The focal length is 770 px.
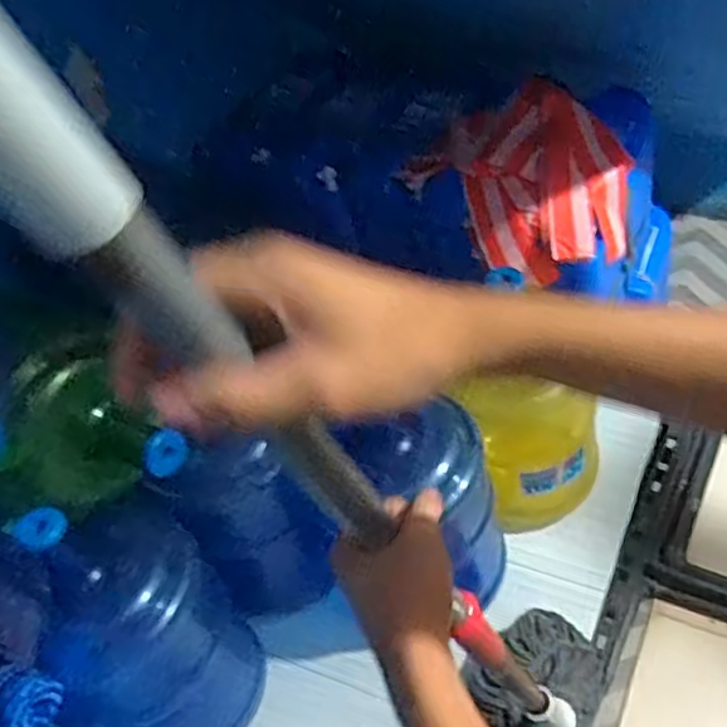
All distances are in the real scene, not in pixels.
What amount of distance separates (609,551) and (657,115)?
3.156ft

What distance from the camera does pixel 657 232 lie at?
1555 millimetres

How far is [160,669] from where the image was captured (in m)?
1.09

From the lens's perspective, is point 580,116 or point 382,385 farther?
point 580,116

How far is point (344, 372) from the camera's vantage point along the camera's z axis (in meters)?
0.29

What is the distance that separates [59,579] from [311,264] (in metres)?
0.78

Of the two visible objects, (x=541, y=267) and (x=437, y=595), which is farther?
(x=541, y=267)

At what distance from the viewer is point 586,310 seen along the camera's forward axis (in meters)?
0.32

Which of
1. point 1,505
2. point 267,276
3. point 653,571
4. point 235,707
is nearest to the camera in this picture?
point 267,276

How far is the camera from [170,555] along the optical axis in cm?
107.3

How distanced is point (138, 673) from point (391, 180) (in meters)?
0.82

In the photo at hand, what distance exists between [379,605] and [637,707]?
1031 mm

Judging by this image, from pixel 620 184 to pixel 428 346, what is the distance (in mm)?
1010

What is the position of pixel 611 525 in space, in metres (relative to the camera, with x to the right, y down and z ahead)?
(0.430, 0.279, 1.266)

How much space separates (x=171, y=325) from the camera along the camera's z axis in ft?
0.89

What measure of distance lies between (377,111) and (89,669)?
0.92m

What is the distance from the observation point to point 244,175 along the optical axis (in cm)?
140.4

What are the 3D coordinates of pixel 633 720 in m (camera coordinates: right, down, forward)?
(0.454, 0.600, 1.224)

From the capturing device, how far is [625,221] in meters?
1.21

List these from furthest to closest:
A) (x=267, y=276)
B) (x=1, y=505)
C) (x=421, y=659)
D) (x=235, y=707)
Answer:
(x=235, y=707) > (x=1, y=505) > (x=421, y=659) > (x=267, y=276)

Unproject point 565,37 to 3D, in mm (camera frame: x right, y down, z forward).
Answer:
(379, -610, 1383)

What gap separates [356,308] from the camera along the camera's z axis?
0.30 metres

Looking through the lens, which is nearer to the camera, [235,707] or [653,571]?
[235,707]
